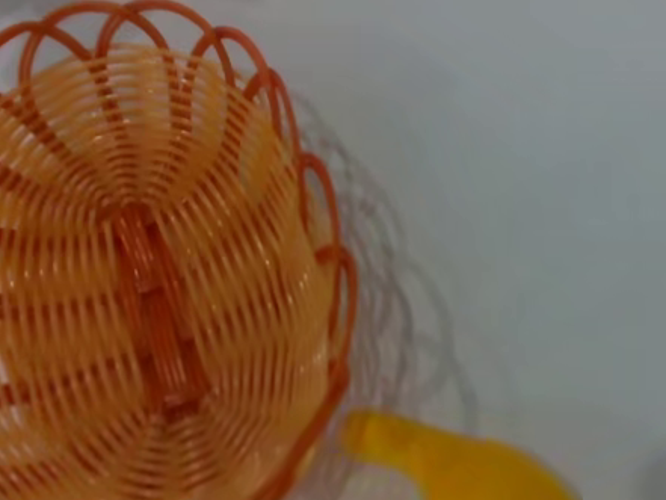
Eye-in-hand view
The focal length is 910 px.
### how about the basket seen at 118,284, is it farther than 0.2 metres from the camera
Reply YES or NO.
YES

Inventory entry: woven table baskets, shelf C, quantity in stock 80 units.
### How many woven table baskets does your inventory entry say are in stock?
The entry says 80 units are in stock.

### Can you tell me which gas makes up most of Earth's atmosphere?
Nitrogen makes up most of Earth's atmosphere.

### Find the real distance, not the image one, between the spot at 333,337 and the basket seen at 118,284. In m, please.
About 0.090 metres

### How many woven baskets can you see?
I can see one woven basket.

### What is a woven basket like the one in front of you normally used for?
It is normally used for holding or serving things such as bread or fruit.

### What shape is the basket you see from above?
Oval, with a looped rim

